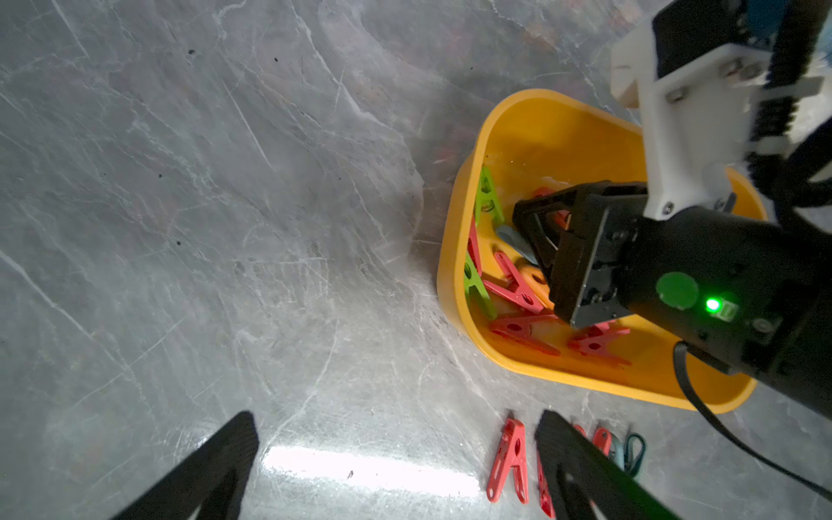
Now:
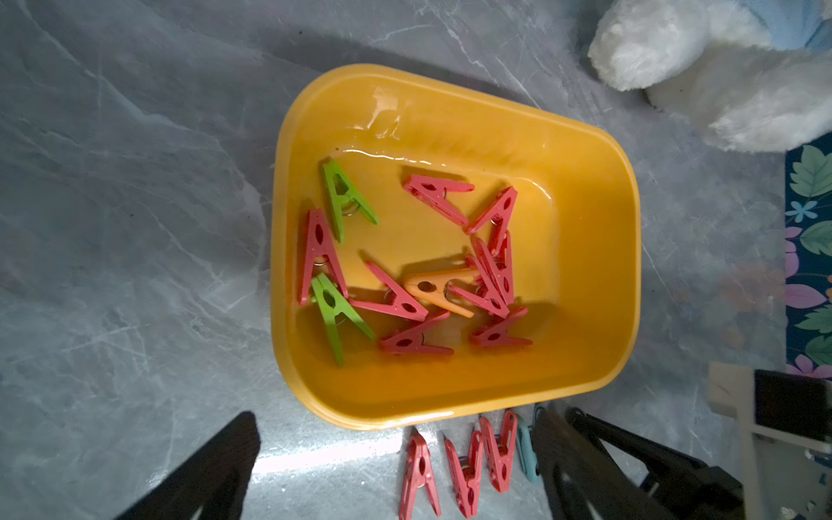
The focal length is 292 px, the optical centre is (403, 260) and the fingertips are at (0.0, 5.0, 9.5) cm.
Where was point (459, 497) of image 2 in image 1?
[543, 494]
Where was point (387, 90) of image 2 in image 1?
[554, 114]
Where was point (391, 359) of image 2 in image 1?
[504, 338]
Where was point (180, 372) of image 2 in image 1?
[346, 302]
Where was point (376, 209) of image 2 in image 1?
[503, 213]
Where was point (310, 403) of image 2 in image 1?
[476, 337]
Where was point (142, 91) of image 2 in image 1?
[362, 95]
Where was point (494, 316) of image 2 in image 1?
[594, 328]
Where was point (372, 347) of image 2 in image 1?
[486, 322]
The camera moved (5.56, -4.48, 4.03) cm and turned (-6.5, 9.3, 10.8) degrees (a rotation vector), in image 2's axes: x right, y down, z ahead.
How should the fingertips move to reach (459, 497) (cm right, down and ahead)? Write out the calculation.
Same point in image 1: (543, 494)
Lens distortion: small
Corrected for the turn = (543, 494) rotated by (6.5, -9.3, -10.8) degrees = (513, 410)
Disparity in y = 410 - 497 = -87 px
Pixels from centre = 410 - 260 = 150 px
Depth = (focal length × move down - pixels from centre × move ahead) / disparity = (292 × (-4.48) - 150 × 4.03) / (-87) = (-1308.16 - 604.5) / (-87) = -1912.66 / (-87) = 22.0 cm
Right of the camera ≈ 4.3 cm
Down from the camera ≈ 16.7 cm
From the fingertips = (right, down, depth) - fingertips = (4.3, 16.7, 22.0) - (0.0, 5.0, 9.5) = (4.3, 11.7, 12.5) cm
Would closing now pinch that exact spot? no
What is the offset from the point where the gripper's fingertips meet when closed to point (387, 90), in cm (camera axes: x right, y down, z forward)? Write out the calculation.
Same point in image 1: (554, 114)
Lens distortion: small
Corrected for the turn = (554, 114) rotated by (6.5, -9.3, -10.8) degrees = (474, 59)
Disparity in x = 474 - 387 = 87 px
Pixels from centre = 474 - 403 = 71 px
Depth = (focal length × move right - pixels from centre × move ahead) / disparity = (292 × 5.56 - 71 × 4.03) / 87 = (1623.52 - 286.13) / 87 = 1337.39 / 87 = 15.4 cm
Right of the camera ≈ -0.8 cm
Down from the camera ≈ -8.5 cm
From the fingertips = (right, down, depth) - fingertips = (-0.8, -8.5, 15.4) - (0.0, 5.0, 9.5) = (-0.8, -13.5, 5.9) cm
Would closing now pinch that exact spot? no
